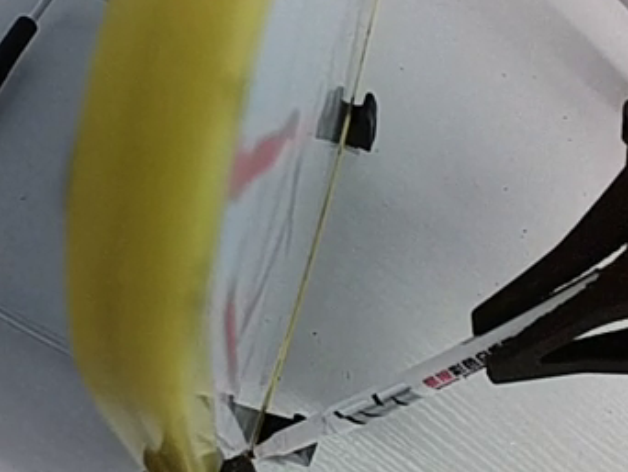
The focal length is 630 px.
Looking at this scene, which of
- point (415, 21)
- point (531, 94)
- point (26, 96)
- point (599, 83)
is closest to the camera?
point (26, 96)

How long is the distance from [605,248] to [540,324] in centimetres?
2.9

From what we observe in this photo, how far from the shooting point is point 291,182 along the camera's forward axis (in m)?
0.285

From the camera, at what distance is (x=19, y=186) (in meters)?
0.223

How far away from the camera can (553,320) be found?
17.0cm

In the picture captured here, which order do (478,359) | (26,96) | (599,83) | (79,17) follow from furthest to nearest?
(599,83) > (79,17) > (26,96) > (478,359)

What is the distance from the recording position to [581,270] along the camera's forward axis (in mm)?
177

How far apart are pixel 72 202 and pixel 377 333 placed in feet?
0.468

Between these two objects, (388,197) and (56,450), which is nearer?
(56,450)

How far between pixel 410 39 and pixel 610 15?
32.4 centimetres

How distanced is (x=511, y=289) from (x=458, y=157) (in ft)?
0.592

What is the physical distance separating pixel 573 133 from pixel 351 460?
29.8cm

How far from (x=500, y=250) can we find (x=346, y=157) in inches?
4.10

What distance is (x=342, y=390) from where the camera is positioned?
25.9 centimetres

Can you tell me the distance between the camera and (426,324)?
0.294 meters

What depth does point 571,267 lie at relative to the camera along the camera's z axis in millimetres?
176

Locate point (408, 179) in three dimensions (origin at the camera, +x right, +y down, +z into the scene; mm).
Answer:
(50, -29, 325)

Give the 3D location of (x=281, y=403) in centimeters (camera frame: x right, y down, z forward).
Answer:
(-1.1, 6.6, 24.3)

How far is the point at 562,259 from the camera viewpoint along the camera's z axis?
17.7cm

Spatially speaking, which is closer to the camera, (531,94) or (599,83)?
(531,94)

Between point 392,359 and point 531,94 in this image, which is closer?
point 392,359

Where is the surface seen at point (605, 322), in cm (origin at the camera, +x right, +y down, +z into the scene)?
(8.3, 2.6, 16.5)

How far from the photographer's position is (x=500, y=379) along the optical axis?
0.183 m
